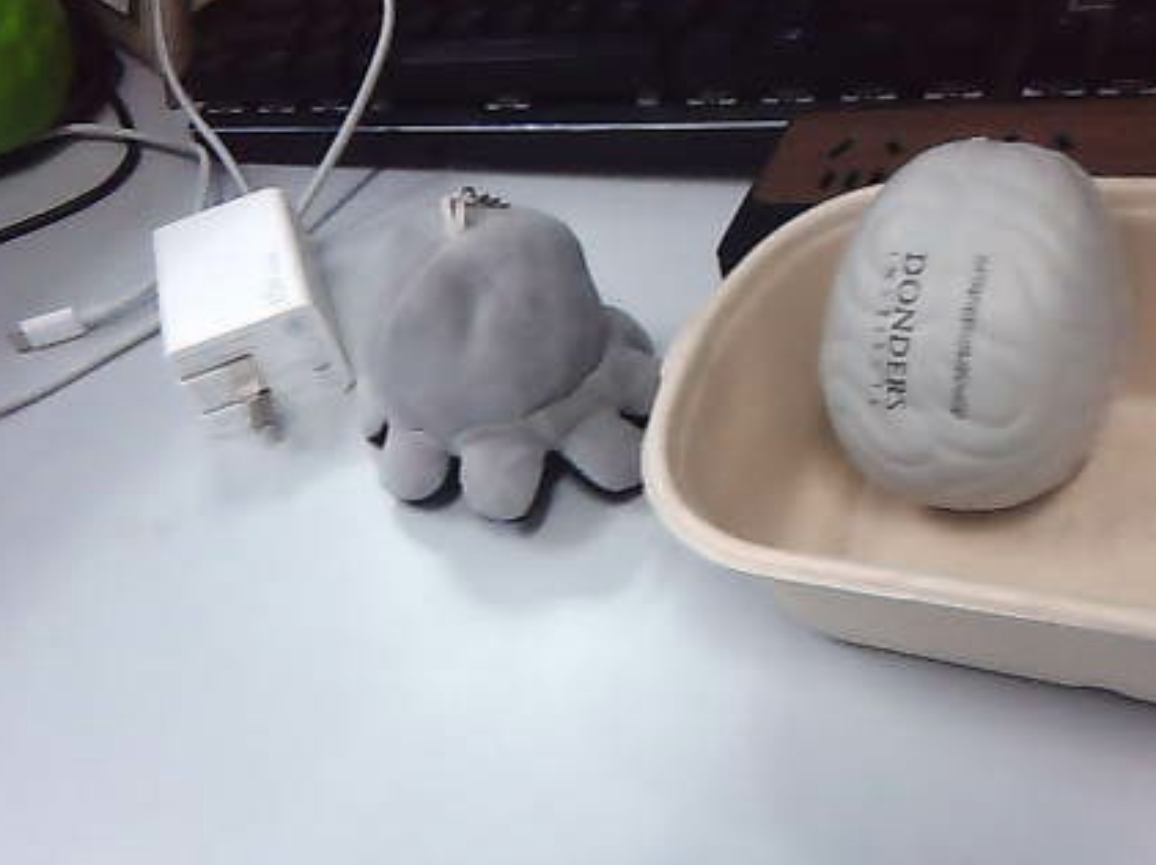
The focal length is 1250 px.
In the real world, how wide is the charger at pixel (248,325)? Measure in inches. No need to be exact. Answer: 2 inches
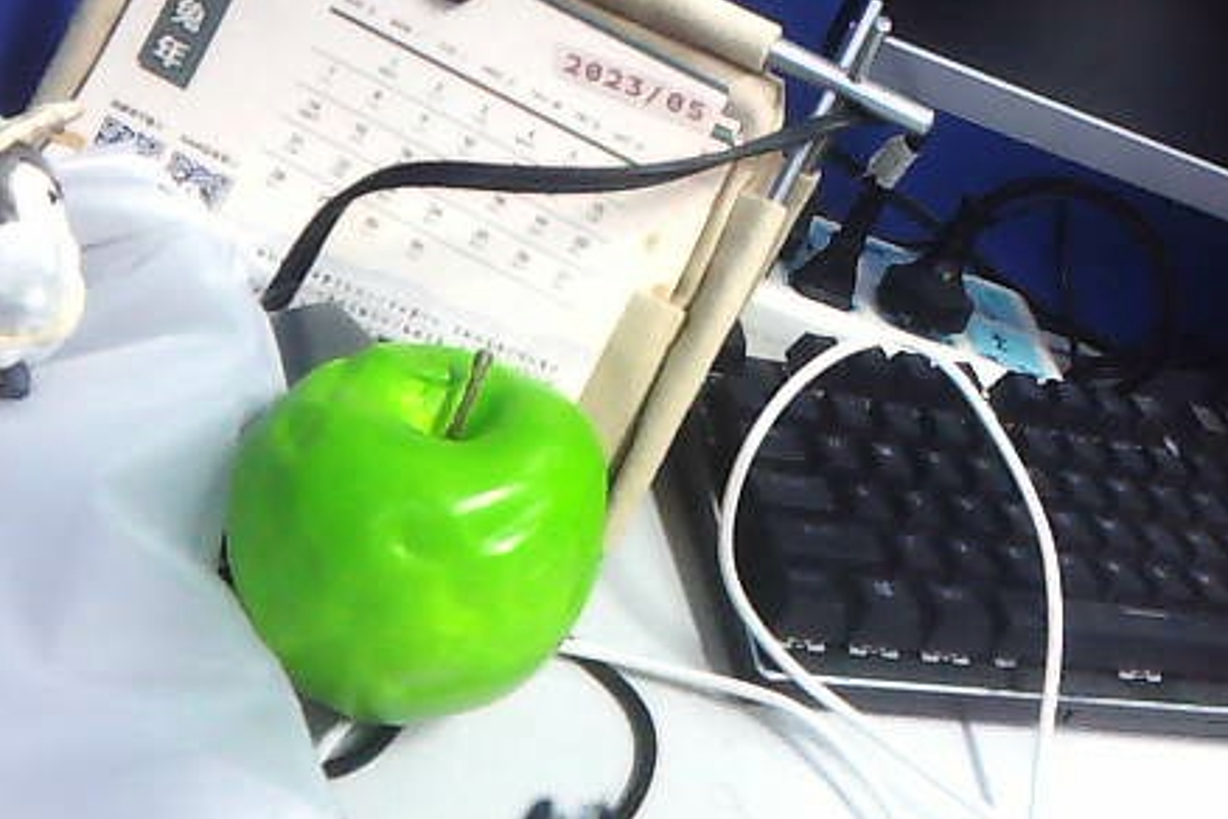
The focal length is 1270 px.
In the real world, how wide is the green apple at pixel (419,506)? Measure in inches. No need to be exact. Answer: 3 inches
